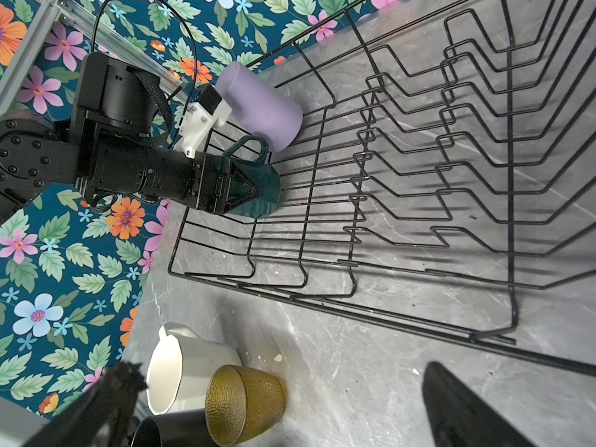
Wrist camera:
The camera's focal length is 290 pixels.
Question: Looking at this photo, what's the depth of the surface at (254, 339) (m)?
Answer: around 0.434 meters

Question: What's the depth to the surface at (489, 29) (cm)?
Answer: around 35.0 centimeters

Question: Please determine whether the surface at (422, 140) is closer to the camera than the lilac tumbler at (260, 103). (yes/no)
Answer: yes

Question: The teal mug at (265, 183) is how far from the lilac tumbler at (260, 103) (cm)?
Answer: around 11.1 centimeters

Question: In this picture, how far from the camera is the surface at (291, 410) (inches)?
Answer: around 14.3 inches

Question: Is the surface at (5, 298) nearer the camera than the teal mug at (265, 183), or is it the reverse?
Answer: the teal mug at (265, 183)

